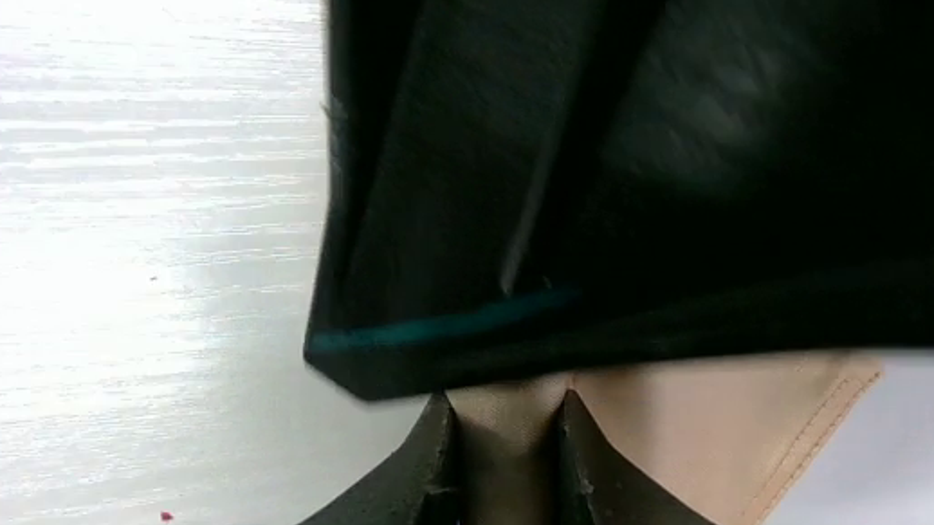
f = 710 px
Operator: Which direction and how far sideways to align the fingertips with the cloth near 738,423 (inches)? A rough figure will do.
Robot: right: 2 inches
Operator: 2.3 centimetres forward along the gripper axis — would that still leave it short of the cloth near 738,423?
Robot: no
